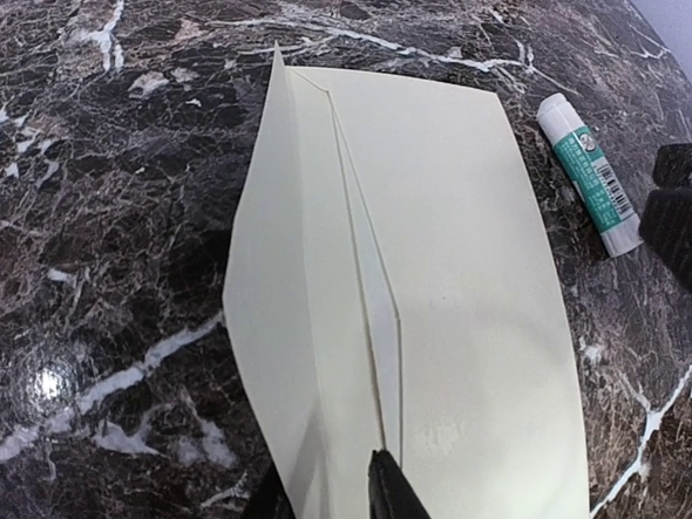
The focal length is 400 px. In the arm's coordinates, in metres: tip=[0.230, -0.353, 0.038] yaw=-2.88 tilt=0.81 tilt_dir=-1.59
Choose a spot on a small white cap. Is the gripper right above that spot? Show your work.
Small white cap: pixel (560, 118)
Going straight down, the gripper lands at: (313, 457)
Gap right in the picture ≈ 0.121 m
Gap up in the picture ≈ 0.140 m
Picture right, in the arm's axes = (cos(yaw), sin(yaw)) = (cos(-2.88), sin(-2.88)) = (-0.966, -0.259)
Picture up, in the arm's axes = (-sin(yaw), cos(yaw)) = (0.259, -0.966)
Move = gap right × picture right + gap up × picture up = 0.121 × (-0.966, -0.259) + 0.140 × (0.259, -0.966) = (-0.081, -0.167) m
Goal = tip + move = (0.230, -0.353) + (-0.081, -0.167) = (0.149, -0.520) m
Distance to move = √((-0.081)² + (-0.167)²) = 0.186 m
Lined up (within 0.02 m)? 0.186 ≥ 0.02, so no
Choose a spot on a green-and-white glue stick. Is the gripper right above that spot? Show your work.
Green-and-white glue stick: pixel (577, 149)
Going straight down, the gripper lands at: (313, 457)
Gap right in the picture ≈ 0.127 m
Gap up in the picture ≈ 0.124 m
Picture right, in the arm's axes = (cos(yaw), sin(yaw)) = (cos(-2.88), sin(-2.88)) = (-0.966, -0.259)
Picture up, in the arm's axes = (-sin(yaw), cos(yaw)) = (0.259, -0.966)
Move = gap right × picture right + gap up × picture up = 0.127 × (-0.966, -0.259) + 0.124 × (0.259, -0.966) = (-0.091, -0.153) m
Goal = tip + move = (0.230, -0.353) + (-0.091, -0.153) = (0.139, -0.506) m
Distance to move = √((-0.091)² + (-0.153)²) = 0.178 m
Lined up (within 0.02 m)? 0.178 ≥ 0.02, so no
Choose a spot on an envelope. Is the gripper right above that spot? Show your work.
Envelope: pixel (395, 315)
Going straight down, the gripper lands at: (313, 457)
Gap right in the picture ≈ 0.028 m
Gap up in the picture ≈ 0.045 m
Picture right, in the arm's axes = (cos(yaw), sin(yaw)) = (cos(-2.88), sin(-2.88)) = (-0.966, -0.259)
Picture up, in the arm's axes = (-sin(yaw), cos(yaw)) = (0.259, -0.966)
Move = gap right × picture right + gap up × picture up = 0.028 × (-0.966, -0.259) + 0.045 × (0.259, -0.966) = (-0.015, -0.051) m
Goal = tip + move = (0.230, -0.353) + (-0.015, -0.051) = (0.215, -0.404) m
Distance to move = √((-0.015)² + (-0.051)²) = 0.053 m
Lined up (within 0.02 m)? 0.053 ≥ 0.02, so no
